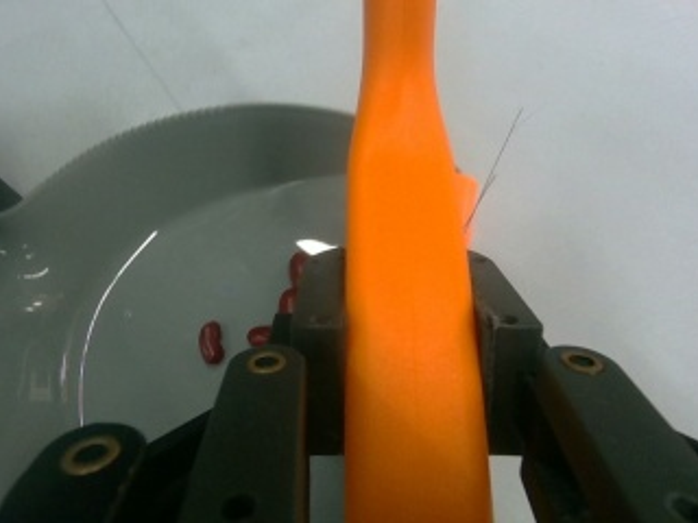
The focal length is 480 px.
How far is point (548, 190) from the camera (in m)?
0.189
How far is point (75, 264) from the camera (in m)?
0.178
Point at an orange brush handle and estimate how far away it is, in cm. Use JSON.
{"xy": [415, 445], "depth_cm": 7.3}
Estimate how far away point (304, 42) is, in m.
0.252
